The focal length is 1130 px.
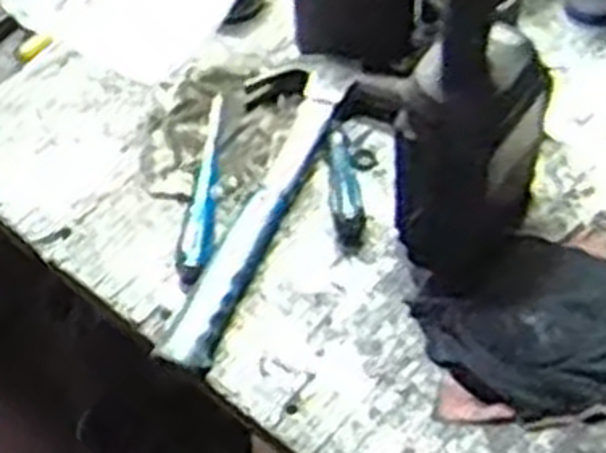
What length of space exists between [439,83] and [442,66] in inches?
0.55

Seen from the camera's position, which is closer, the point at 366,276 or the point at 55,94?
the point at 366,276

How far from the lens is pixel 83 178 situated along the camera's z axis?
963 millimetres

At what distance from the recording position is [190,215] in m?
0.91

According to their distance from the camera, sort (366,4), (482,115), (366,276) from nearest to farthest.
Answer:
(482,115)
(366,276)
(366,4)

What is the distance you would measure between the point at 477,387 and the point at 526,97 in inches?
8.13

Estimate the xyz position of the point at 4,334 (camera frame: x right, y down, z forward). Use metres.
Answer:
(-0.456, 0.165, 1.707)

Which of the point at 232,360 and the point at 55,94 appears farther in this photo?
the point at 55,94

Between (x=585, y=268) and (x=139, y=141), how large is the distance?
389 millimetres

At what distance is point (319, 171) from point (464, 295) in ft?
0.59

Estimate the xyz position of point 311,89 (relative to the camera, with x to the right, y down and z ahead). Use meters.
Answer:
(0.007, -0.119, 0.989)

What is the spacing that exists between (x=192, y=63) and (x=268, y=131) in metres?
0.12

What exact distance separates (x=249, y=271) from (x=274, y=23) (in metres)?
0.31

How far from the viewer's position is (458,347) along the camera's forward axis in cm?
82.5

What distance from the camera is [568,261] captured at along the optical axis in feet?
2.89

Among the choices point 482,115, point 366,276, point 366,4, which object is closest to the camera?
point 482,115

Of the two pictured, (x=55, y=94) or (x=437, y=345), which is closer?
(x=437, y=345)

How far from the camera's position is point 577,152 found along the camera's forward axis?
0.96 metres

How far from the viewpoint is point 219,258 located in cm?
88.1

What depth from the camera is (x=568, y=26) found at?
3.517 feet

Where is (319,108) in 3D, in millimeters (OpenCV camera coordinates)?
(14, -100, 971)

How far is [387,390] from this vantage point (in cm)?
81.7

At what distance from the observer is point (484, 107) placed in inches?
30.83
